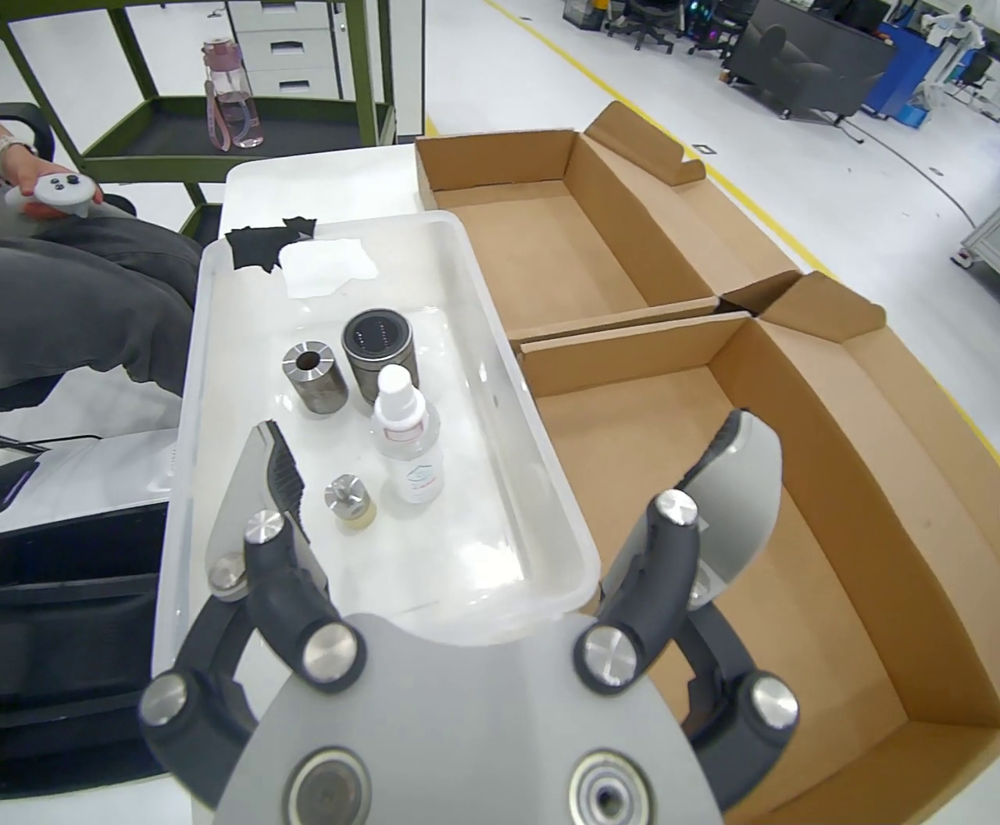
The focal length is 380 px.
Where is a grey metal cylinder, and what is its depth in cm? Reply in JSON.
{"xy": [310, 368], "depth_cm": 29.7}
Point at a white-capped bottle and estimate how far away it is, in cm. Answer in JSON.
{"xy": [408, 425], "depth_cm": 19.0}
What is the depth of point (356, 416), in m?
0.318
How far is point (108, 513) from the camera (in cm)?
46.1
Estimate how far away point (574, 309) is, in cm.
39.6
